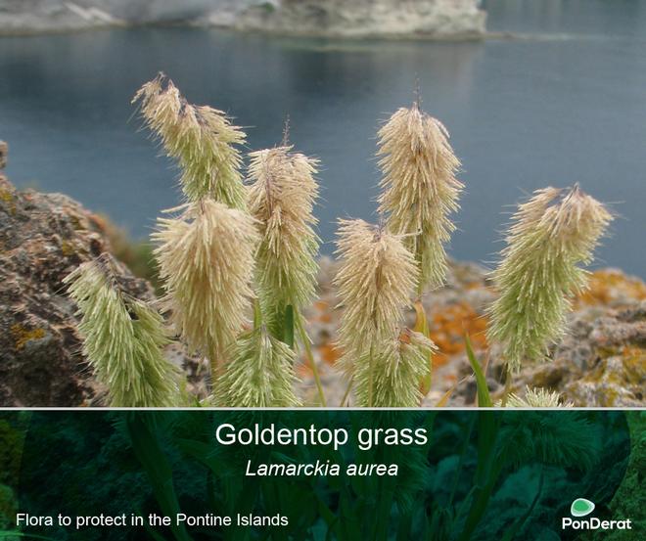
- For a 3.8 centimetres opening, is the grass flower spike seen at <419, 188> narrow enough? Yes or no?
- Yes
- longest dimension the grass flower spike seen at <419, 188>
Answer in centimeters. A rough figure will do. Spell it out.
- Six centimetres
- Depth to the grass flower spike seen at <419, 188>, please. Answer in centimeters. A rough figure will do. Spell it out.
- Forty centimetres
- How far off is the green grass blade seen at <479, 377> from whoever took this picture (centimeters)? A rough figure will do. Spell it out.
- Thirty-nine centimetres
